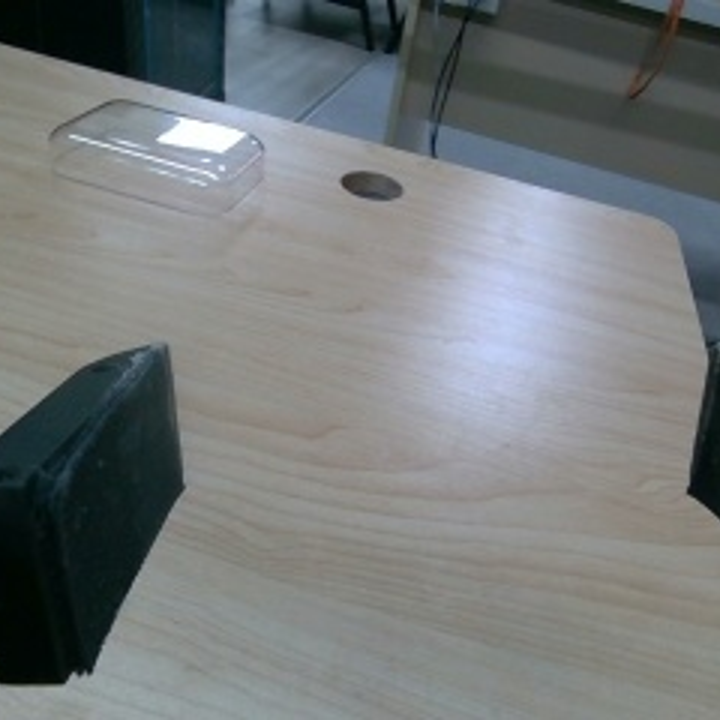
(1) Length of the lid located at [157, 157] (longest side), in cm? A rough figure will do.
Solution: 13 centimetres.
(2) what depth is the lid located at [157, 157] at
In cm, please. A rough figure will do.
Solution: 43 centimetres.
